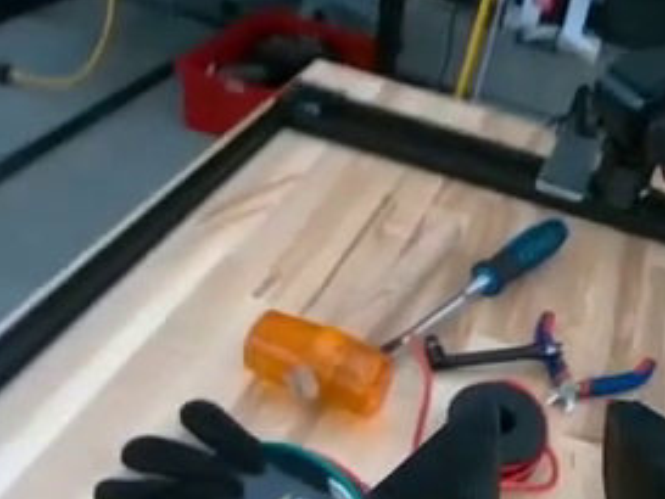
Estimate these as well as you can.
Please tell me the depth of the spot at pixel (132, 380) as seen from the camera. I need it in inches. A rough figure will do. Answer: 23 inches
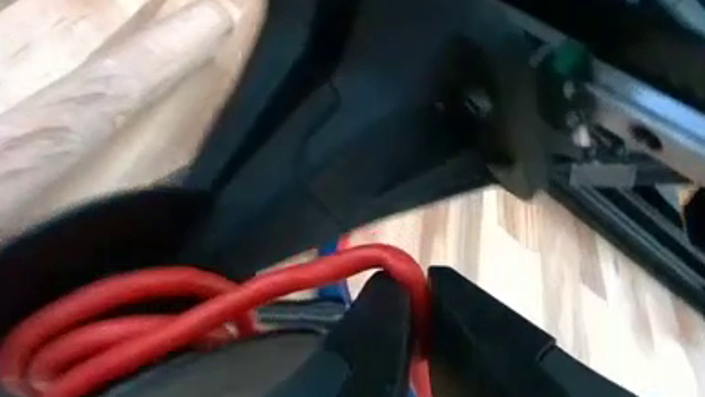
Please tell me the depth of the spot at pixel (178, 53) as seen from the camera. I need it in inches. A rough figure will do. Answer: 11 inches
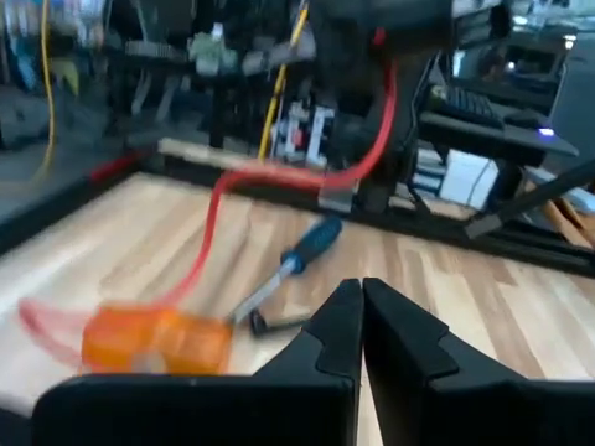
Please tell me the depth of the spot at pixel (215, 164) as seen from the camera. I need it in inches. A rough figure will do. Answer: 27 inches
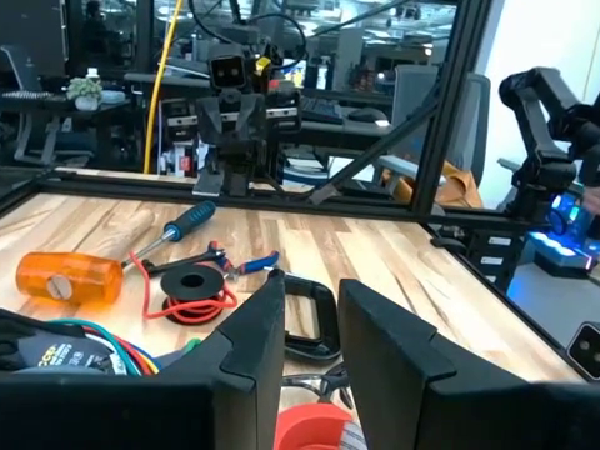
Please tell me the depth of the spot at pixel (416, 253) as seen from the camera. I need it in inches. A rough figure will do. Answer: 27 inches
